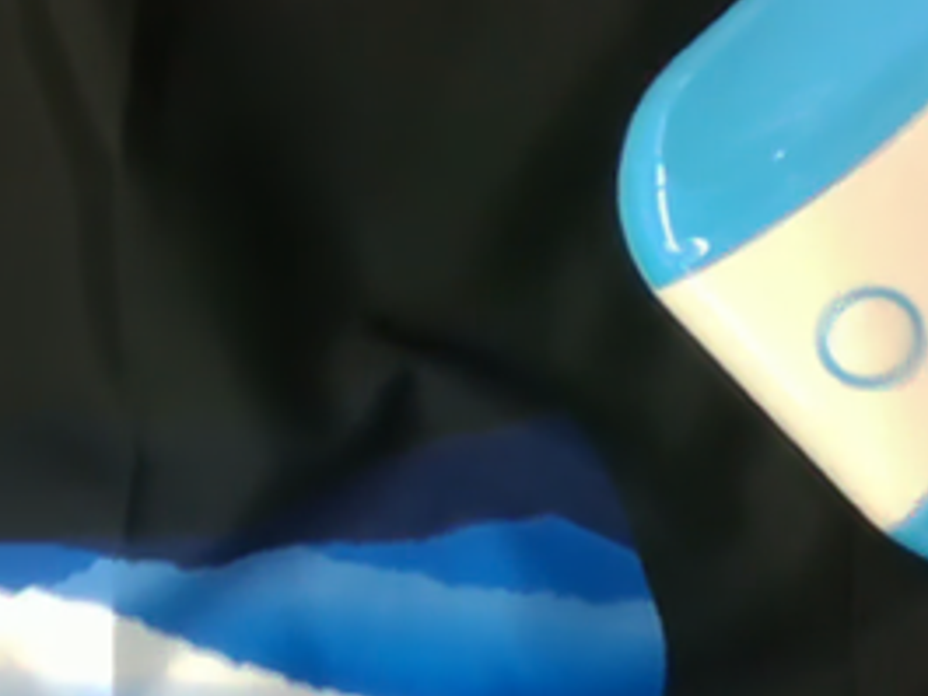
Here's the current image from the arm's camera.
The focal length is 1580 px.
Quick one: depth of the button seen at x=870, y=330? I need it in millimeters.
The button seen at x=870, y=330 appears at a camera distance of 409 mm.
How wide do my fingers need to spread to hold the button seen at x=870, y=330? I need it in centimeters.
The breadth of the button seen at x=870, y=330 is about 2.5 cm.
